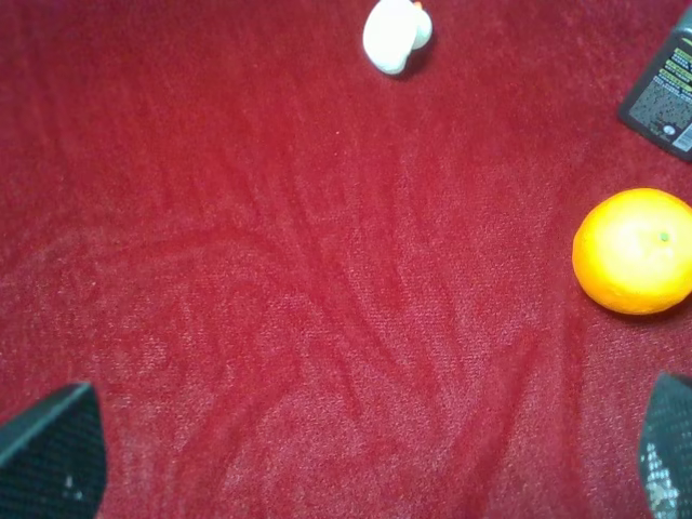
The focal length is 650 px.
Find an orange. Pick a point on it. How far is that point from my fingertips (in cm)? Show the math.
Where the fingertips would meet: at (370, 423), depth ≈ 12.4 cm
Orange: at (633, 242), depth ≈ 38.2 cm
Forward = object depth - fingertip depth = 38.2 - 12.4 = 25.8 cm
Right of the fingertips ≈ 15.9 cm
Down from the fingertips ≈ -4.2 cm
Distance = sqrt(forward^2 + right^2 + down^2) = sqrt(25.8^2 + 15.9^2 + (-4.2)^2) = 30.6 cm
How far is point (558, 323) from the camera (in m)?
0.431
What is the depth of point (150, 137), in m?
0.459
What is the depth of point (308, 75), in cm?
47.7
